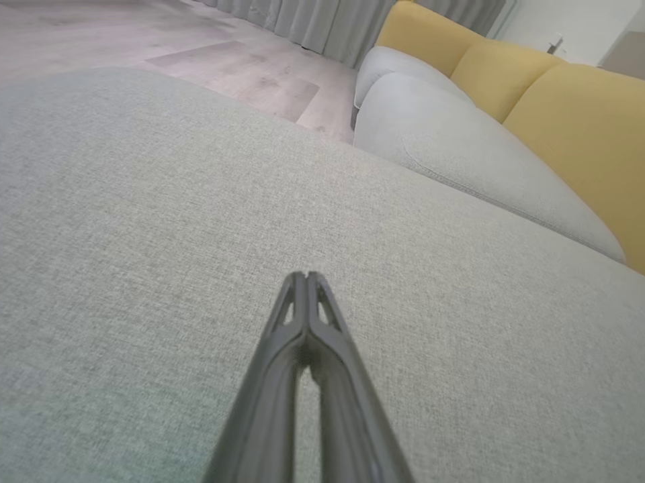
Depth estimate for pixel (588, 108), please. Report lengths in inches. 42.5 inches
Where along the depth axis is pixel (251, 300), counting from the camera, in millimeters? 169 millimeters
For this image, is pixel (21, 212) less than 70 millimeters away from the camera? No
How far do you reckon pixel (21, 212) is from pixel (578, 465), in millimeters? 323 millimeters
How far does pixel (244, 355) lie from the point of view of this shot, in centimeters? 14.7 centimeters
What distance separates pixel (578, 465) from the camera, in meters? 0.171 meters
